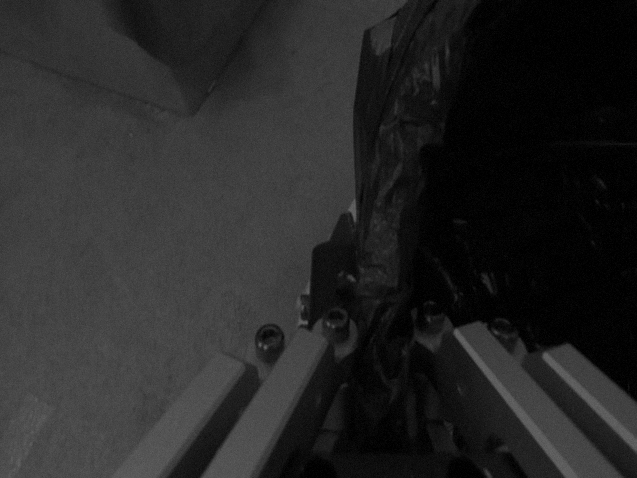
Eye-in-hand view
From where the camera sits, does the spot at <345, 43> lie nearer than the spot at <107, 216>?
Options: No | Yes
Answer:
No
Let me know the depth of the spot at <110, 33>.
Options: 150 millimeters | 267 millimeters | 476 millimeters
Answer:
476 millimeters
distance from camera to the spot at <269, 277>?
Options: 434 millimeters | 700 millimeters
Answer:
434 millimeters
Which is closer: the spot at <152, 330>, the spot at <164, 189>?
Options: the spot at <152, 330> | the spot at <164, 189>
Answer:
the spot at <152, 330>
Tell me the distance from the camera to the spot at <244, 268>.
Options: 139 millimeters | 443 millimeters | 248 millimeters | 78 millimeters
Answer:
443 millimeters
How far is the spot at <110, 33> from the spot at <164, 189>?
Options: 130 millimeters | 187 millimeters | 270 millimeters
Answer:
187 millimeters
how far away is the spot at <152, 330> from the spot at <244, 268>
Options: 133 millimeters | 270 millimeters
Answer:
133 millimeters
